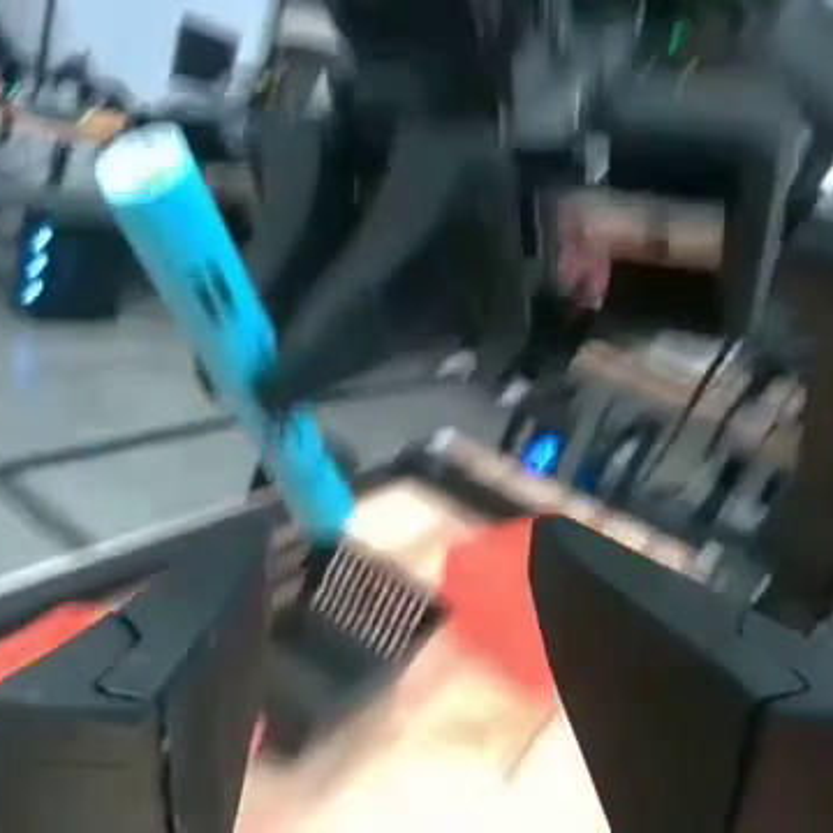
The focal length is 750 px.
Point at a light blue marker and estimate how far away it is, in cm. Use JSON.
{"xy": [153, 186], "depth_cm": 13.5}
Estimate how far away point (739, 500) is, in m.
3.060
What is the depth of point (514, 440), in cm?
264.7
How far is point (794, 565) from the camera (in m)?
0.618
